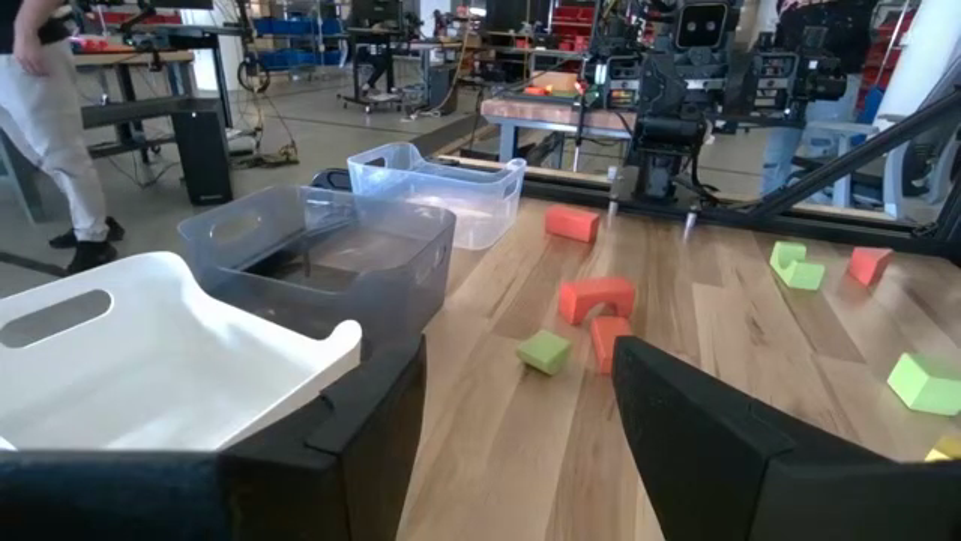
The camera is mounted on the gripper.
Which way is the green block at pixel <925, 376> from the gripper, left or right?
right
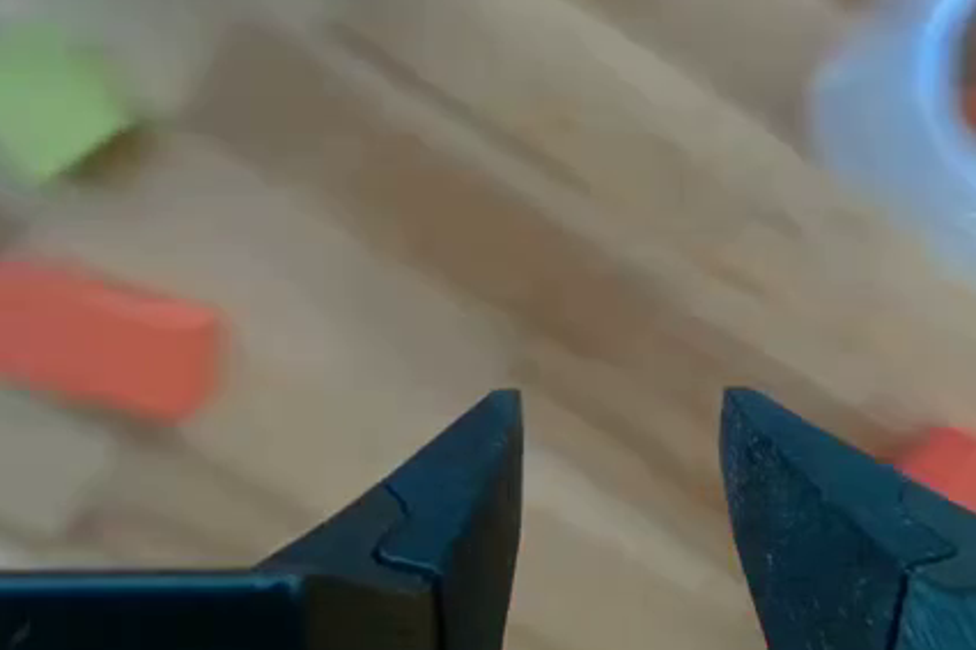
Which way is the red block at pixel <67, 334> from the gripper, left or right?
left
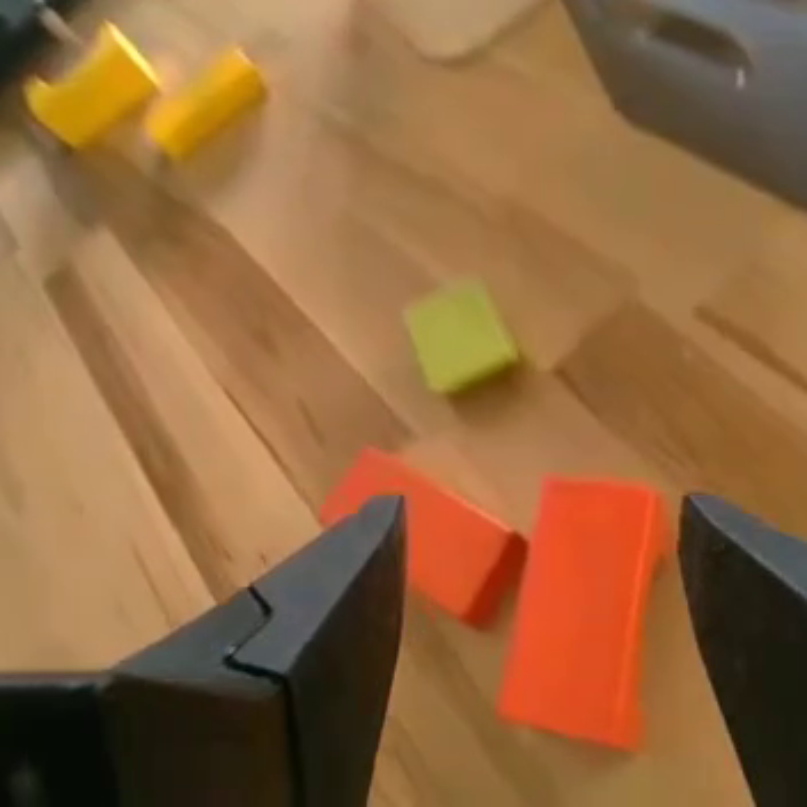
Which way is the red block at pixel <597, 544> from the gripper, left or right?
right
